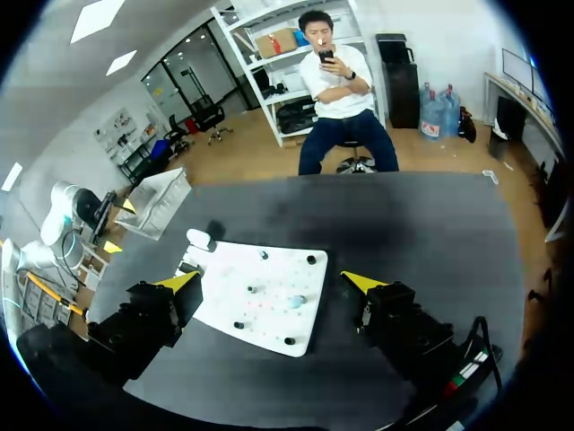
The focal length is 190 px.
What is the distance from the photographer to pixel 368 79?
872 mm

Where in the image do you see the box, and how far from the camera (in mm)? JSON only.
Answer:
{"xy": [156, 199], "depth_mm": 476}

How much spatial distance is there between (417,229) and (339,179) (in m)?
0.188

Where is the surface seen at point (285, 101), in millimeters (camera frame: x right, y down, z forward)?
(106, -1245, 1955)

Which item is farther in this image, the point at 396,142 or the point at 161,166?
the point at 161,166

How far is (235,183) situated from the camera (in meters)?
0.508

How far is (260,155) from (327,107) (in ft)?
3.948

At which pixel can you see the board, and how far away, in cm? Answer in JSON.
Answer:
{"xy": [268, 313], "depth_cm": 24.0}

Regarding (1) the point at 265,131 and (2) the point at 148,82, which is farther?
(2) the point at 148,82

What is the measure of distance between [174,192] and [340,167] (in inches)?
53.74

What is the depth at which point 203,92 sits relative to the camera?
384.0 centimetres

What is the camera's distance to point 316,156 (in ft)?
3.524

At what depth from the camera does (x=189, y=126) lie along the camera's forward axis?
161.40 inches

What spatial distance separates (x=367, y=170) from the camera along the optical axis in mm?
1397

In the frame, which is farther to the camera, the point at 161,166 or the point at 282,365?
the point at 161,166

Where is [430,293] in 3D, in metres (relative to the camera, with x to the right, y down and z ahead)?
(0.204, 0.112, 0.172)

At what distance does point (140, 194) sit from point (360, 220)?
0.838m

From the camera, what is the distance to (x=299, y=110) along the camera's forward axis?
1781 mm

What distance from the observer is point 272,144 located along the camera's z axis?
2248mm
